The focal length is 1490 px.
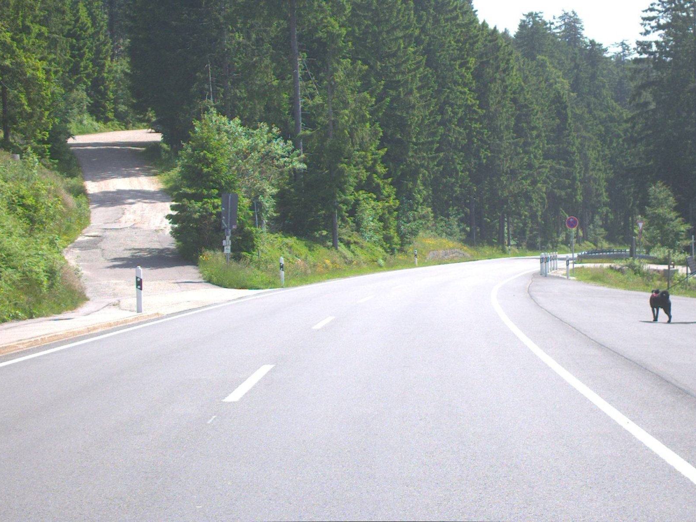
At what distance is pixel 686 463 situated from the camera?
395 inches

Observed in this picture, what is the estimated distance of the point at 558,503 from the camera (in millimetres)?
8558

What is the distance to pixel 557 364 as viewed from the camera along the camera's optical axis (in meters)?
18.0

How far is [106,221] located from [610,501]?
64204 mm

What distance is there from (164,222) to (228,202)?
13024mm

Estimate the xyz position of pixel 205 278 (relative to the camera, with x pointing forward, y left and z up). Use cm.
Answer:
(5329, 508, -60)

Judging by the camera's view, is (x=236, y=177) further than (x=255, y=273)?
Yes

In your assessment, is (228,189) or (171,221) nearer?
(228,189)

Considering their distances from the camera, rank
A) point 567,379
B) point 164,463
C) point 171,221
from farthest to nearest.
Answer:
1. point 171,221
2. point 567,379
3. point 164,463

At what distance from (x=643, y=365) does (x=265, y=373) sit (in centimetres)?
462

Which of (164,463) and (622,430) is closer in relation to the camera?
(164,463)

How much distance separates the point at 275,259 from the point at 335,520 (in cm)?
5360

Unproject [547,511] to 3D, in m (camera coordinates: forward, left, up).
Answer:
(8.32, -1.11, -1.39)

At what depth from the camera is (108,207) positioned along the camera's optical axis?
253 feet

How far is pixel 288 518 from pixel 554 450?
314cm

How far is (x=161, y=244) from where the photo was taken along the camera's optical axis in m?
62.0

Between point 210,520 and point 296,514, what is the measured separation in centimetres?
54

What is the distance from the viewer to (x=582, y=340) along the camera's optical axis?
2225cm

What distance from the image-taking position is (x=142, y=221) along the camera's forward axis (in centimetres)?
7073

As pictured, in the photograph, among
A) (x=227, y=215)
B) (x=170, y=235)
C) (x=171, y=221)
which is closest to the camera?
(x=227, y=215)

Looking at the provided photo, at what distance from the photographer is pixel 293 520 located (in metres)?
8.23

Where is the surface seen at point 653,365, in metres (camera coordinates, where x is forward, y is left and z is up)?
(17.75, -3.65, -1.24)

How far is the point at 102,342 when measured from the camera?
23430 millimetres
